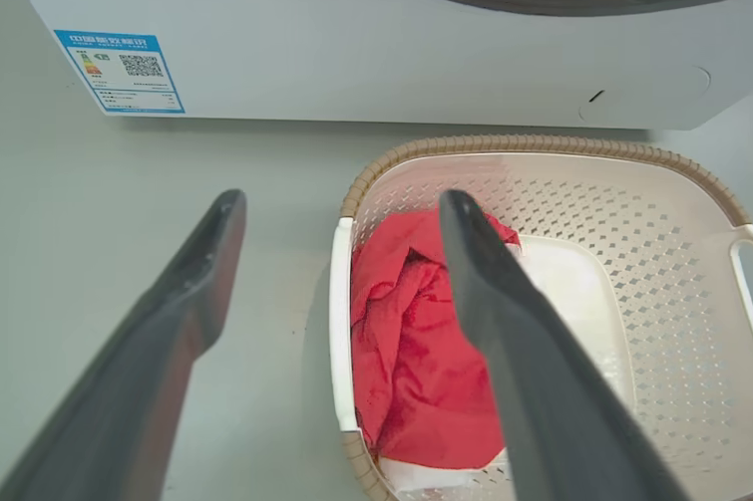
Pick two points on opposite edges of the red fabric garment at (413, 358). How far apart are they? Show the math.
Real size ≈ 15.8 cm
Endpoints: (380, 223), (441, 467)
Size in pixels = √((441 - 380)² + (467 - 223)²) = 252 px
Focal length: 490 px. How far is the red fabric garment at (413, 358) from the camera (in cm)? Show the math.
Distance = focal length · real size / size in pixels = 490 · 15.8 / 252 = 30.7 cm
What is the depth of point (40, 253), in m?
0.408
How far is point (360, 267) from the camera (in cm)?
33.4
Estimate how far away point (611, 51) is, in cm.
37.6
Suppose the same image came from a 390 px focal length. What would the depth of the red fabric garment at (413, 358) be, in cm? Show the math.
Distance = focal length · real size / size in pixels = 390 · 15.8 / 252 = 24.5 cm
